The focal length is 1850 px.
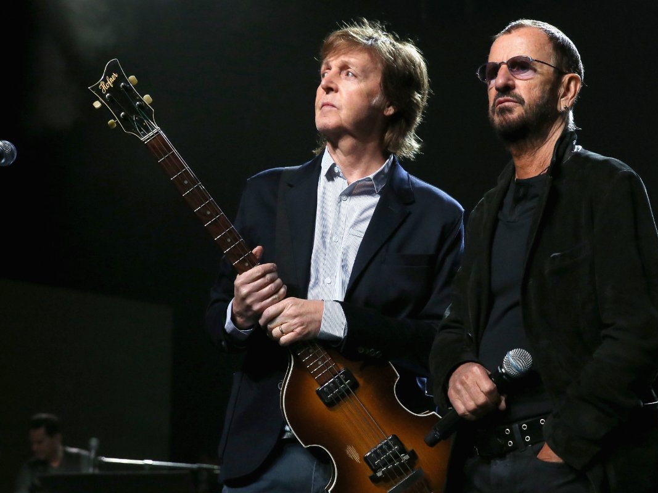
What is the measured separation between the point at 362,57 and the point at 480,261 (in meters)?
1.53

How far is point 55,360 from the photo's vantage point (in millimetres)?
15746

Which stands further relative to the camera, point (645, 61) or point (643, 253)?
point (645, 61)

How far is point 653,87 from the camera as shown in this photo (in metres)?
14.8

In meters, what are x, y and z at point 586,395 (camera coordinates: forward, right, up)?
(2.91, 0.40, -0.23)

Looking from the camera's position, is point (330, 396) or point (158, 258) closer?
point (330, 396)

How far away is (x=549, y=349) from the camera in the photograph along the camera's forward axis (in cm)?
313

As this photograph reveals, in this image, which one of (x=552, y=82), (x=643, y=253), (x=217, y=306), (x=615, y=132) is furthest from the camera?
(x=615, y=132)

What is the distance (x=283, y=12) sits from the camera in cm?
1311

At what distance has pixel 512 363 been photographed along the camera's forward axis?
3172 mm

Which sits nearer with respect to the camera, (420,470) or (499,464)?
(499,464)

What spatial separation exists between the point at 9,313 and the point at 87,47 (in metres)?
3.43

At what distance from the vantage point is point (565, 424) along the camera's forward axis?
116 inches

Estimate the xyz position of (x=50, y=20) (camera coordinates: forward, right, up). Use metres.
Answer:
(12.44, -1.87, 1.52)

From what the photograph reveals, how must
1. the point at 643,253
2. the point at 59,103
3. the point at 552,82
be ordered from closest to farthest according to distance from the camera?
the point at 643,253 < the point at 552,82 < the point at 59,103

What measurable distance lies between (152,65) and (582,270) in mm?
10335

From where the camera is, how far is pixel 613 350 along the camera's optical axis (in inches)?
115

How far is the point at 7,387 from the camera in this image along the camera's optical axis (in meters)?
15.4

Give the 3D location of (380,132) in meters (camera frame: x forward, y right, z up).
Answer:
(5.06, 0.14, 0.31)

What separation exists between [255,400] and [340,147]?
0.89 meters

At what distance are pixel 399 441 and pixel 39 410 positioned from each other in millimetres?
11729

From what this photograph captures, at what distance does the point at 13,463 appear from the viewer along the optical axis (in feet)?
51.3

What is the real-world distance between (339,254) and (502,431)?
1426mm
